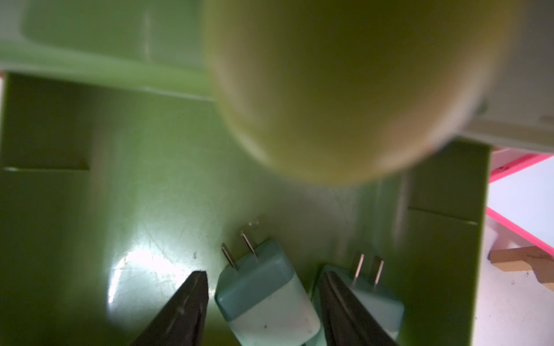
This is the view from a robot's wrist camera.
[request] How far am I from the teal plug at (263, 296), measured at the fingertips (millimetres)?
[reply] About 8 mm straight-line.
